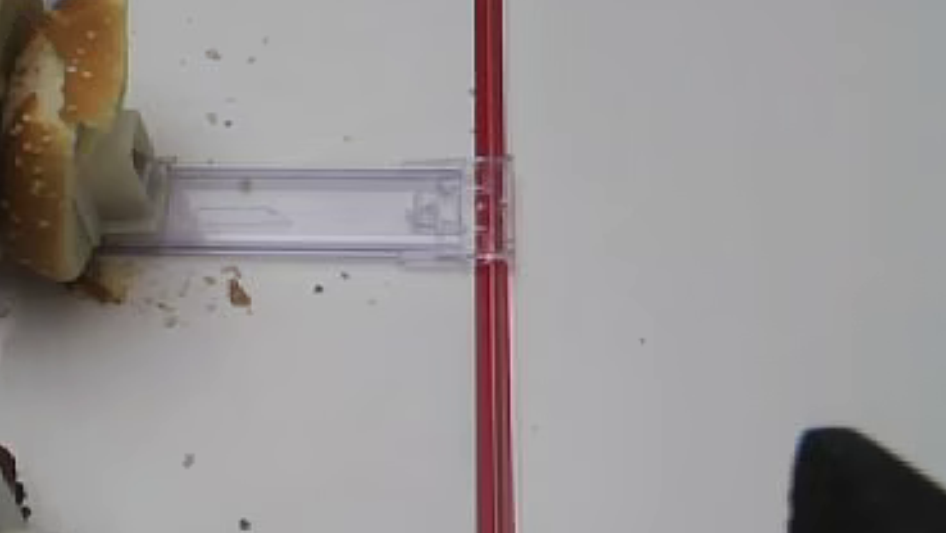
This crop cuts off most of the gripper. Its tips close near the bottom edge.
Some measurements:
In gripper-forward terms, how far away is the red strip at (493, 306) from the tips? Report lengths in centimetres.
approx. 22.9 centimetres

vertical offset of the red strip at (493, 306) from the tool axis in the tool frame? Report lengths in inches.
down by 3.8 inches

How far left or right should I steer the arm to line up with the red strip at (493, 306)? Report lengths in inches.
right by 1.7 inches

